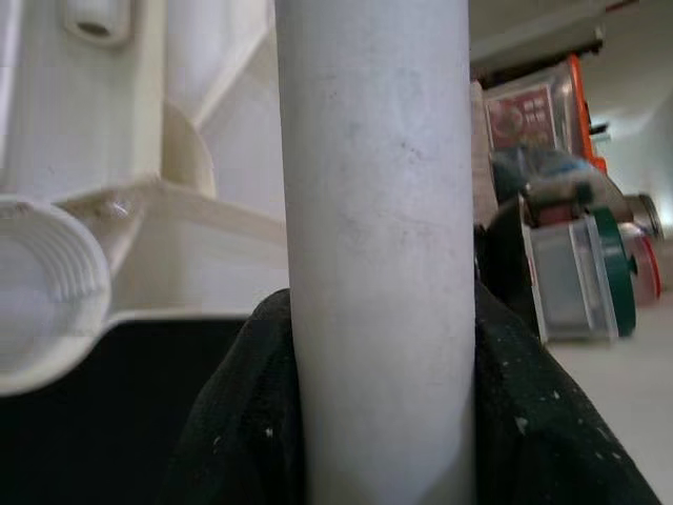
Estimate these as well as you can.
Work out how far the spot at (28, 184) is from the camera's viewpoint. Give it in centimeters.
Somewhere near 12.7 cm.
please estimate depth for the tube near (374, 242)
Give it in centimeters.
I'd say 5.8 cm.
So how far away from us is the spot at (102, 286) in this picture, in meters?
0.134 m or so.
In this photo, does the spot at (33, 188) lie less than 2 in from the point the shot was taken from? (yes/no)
No
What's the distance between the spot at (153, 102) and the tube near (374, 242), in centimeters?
14.8 cm
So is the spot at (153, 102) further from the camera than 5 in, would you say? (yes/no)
Yes
